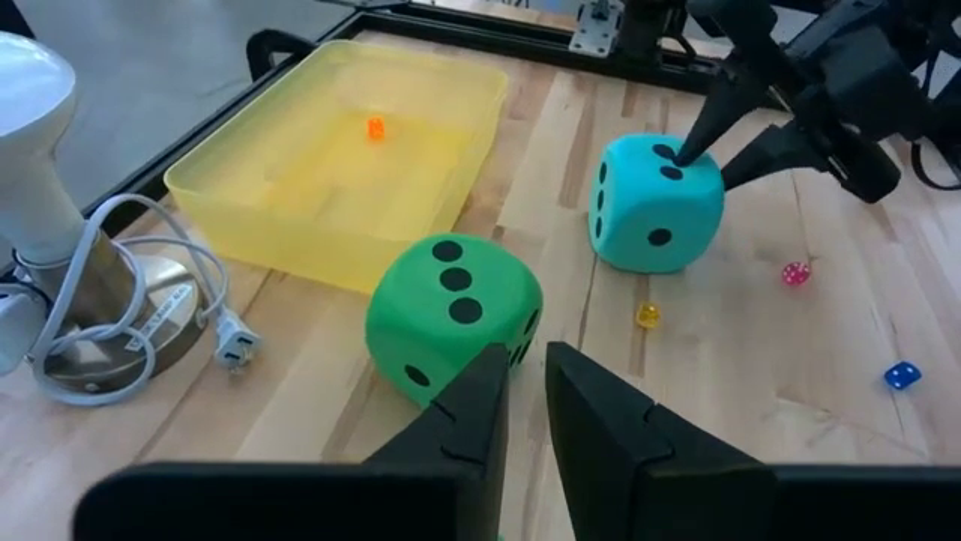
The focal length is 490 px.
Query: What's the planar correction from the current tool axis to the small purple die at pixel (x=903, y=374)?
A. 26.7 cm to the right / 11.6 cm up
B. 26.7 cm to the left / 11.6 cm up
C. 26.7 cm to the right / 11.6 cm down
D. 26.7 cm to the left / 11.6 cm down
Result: C
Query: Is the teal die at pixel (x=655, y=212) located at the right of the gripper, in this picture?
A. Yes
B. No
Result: A
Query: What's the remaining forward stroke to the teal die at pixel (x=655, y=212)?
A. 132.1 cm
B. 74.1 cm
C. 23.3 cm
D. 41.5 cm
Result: C
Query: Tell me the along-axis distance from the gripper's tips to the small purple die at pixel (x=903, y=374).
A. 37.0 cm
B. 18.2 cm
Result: B
